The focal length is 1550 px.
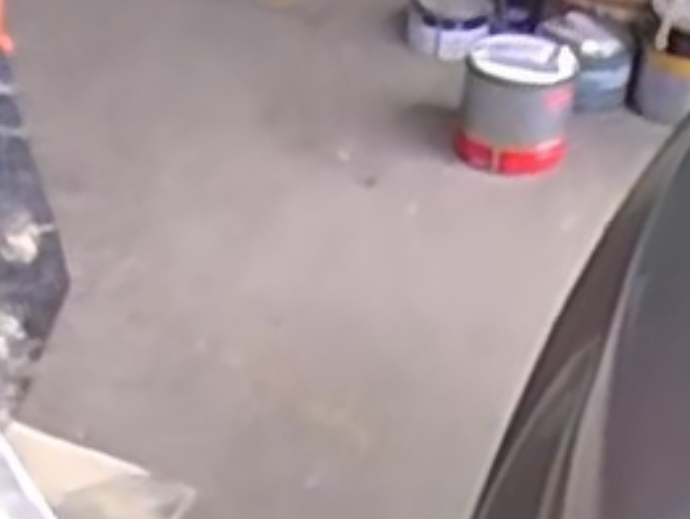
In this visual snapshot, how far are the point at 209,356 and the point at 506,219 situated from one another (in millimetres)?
472

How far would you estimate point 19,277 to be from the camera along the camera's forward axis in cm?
46.5

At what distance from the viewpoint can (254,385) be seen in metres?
1.86

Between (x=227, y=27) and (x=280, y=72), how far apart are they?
140 mm

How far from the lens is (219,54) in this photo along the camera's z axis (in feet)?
7.94

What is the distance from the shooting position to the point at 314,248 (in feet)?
6.84

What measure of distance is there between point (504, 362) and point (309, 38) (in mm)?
770

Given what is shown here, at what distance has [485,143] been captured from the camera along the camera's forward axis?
220.8cm

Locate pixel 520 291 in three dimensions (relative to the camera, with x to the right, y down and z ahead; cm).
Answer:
(22.0, 4.2, 201.3)

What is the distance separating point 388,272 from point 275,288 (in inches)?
5.89

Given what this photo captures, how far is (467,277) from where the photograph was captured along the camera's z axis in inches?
80.27

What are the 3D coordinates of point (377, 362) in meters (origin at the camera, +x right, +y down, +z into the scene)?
(0.040, 0.126, 1.910)

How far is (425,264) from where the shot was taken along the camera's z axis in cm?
206.2

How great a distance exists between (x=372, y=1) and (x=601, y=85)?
1.396 ft

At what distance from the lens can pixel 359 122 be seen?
2290 millimetres

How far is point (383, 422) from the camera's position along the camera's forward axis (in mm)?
1830

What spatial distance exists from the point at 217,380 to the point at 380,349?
21.2cm

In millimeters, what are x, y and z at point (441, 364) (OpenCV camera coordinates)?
(115, 128, 1900)
